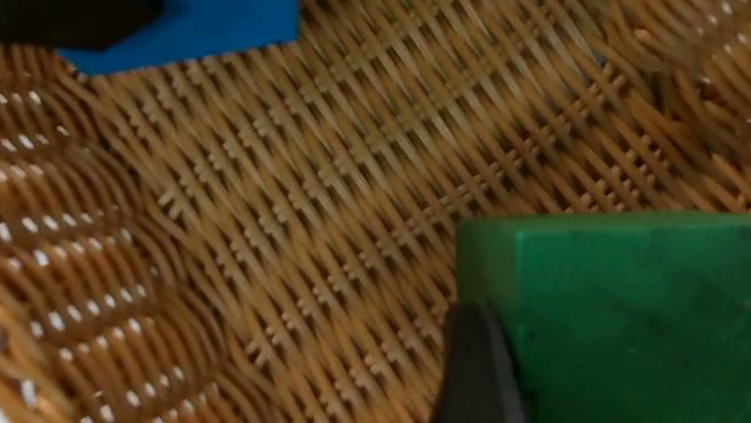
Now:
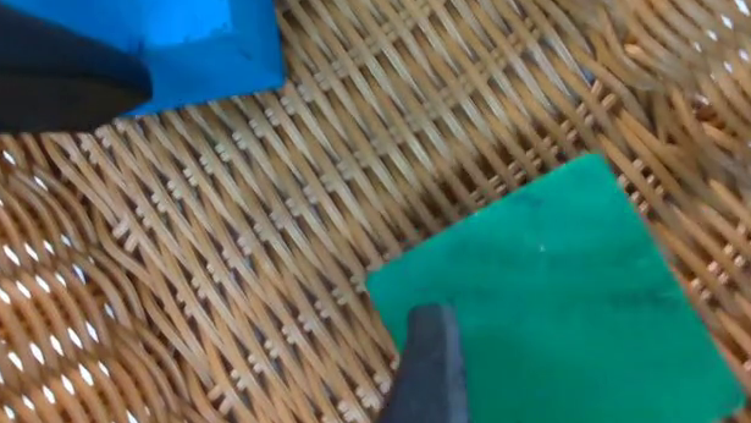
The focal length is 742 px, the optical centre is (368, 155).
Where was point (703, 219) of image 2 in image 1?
[707, 190]
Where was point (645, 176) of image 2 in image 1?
[652, 150]
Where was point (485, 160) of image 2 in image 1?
[503, 136]
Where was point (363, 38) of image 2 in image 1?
[390, 23]
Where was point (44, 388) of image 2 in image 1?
[100, 337]
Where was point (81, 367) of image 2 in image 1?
[131, 319]
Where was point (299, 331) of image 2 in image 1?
[329, 291]
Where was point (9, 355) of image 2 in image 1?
[68, 307]
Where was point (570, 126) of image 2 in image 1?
[583, 104]
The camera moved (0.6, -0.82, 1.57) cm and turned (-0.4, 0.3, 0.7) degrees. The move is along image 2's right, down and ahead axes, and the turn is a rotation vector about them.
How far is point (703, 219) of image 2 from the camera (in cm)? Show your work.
Match in image 1: (707, 190)
Lens distortion: small
With the camera's turn undone = (707, 190) rotated by (0.4, -0.3, -0.7) degrees = (703, 181)
Disparity in y = 181 - 219 = -38 px
Pixels from centre = 181 - 155 = 26 px
Depth = (focal length * move down - pixels from centre * move ahead) / disparity = (742 * (-0.82) - 26 * 1.57) / (-38) = (-608.44 - 40.82) / (-38) = -649.26 / (-38) = 17.1 cm
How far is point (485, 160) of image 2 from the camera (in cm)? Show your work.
Match in image 1: (503, 136)
Lens distortion: small
With the camera's turn undone = (503, 136) rotated by (0.4, -0.3, -0.7) degrees = (499, 129)
Disparity in y = 129 - 160 = -31 px
Pixels from centre = 129 - 155 = -26 px
Depth = (focal length * move down - pixels from centre * move ahead) / disparity = (742 * (-0.82) - (-26) * 1.57) / (-31) = (-608.44 - (-40.82)) / (-31) = -567.62 / (-31) = 18.3 cm
